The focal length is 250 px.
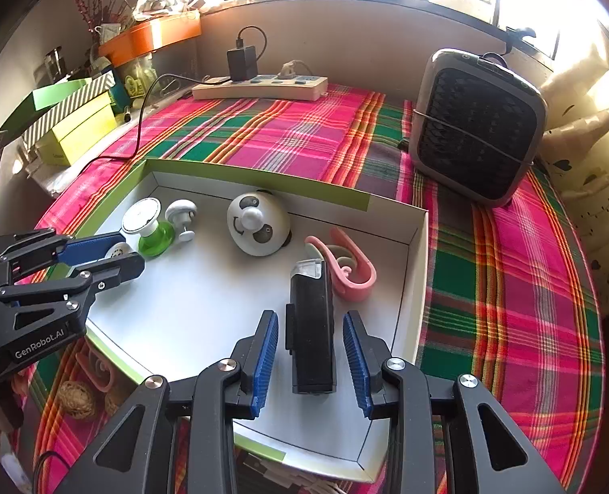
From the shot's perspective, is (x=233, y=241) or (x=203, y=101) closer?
(x=233, y=241)

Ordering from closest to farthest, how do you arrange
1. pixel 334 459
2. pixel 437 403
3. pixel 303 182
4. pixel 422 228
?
pixel 437 403 → pixel 334 459 → pixel 422 228 → pixel 303 182

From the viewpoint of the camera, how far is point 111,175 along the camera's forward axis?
246mm

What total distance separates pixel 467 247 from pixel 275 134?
0.230 meters

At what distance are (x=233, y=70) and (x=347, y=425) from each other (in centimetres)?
50.0

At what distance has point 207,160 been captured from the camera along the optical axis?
23.6 centimetres

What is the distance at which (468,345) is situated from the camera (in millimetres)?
120

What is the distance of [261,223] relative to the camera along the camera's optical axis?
0.497 feet

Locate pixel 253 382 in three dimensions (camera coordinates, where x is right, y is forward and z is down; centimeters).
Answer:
(-1.7, 7.1, 4.4)

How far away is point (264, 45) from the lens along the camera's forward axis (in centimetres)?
37.8

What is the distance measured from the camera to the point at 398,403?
0.060 meters

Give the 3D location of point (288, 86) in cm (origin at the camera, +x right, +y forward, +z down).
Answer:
(-2.7, 32.9, -25.2)

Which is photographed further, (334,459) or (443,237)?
(443,237)

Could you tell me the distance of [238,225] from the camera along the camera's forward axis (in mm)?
151

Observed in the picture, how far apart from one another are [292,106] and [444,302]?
0.322 meters

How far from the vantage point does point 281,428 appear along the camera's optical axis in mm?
98

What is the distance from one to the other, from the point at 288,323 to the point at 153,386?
69mm

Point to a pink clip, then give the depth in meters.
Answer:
(356, 276), 0.137 meters
